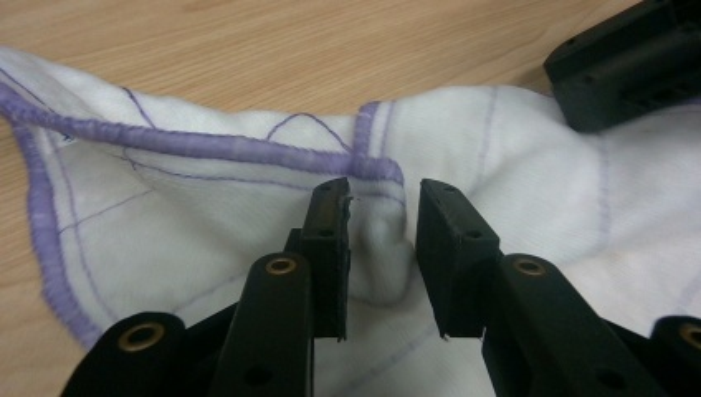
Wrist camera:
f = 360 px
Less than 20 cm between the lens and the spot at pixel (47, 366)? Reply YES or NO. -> YES.
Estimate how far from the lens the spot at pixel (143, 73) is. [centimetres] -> 15.3 cm.
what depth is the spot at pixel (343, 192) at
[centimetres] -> 9.1 cm.
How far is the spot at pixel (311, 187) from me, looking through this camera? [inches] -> 4.3 in.
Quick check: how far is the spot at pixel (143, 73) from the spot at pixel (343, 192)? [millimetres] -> 119 mm.
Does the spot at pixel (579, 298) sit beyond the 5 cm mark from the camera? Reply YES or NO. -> YES.
